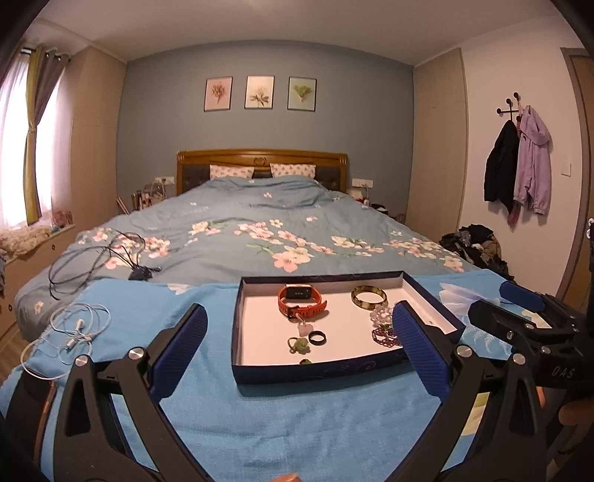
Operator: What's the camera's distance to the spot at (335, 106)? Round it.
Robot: It's 215 centimetres away.
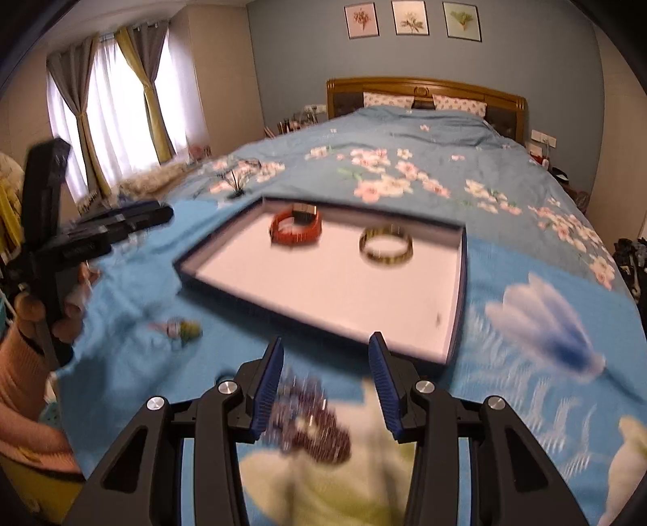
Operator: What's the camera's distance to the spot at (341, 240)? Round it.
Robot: It's 30 centimetres away.
